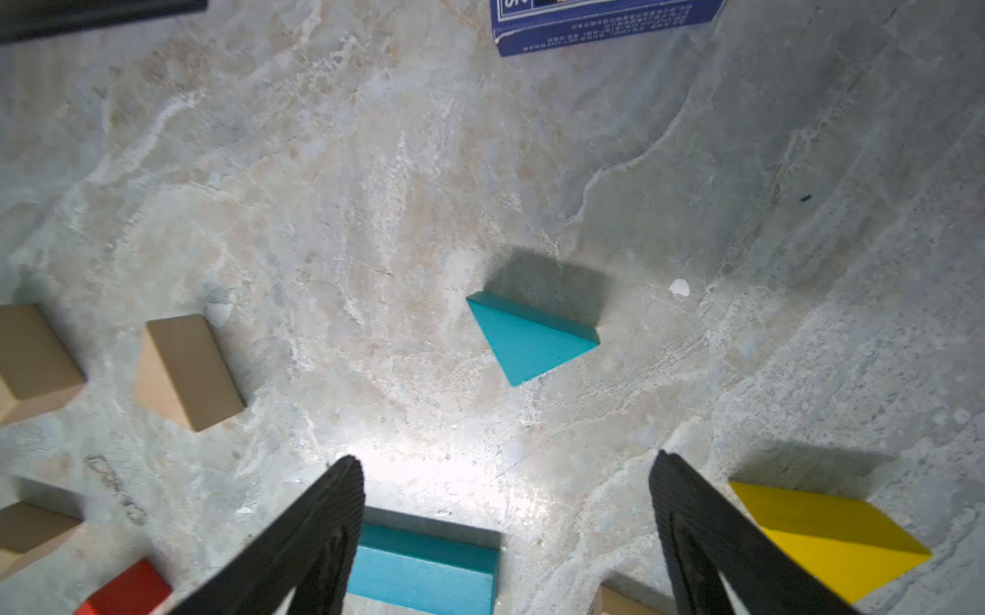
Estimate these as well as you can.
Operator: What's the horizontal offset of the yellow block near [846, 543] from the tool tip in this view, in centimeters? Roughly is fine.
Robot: Right 13 centimeters
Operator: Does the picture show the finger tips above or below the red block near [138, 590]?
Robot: Above
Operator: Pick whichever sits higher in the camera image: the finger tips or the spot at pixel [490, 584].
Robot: The finger tips
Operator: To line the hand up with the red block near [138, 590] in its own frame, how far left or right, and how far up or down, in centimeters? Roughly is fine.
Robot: Left 22 centimeters and down 15 centimeters
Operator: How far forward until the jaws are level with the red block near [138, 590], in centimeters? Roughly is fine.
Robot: 5 centimeters
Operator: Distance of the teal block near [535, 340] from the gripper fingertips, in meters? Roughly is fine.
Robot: 0.06 meters
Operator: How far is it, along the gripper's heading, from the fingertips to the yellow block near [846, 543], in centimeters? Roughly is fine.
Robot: 2 centimeters
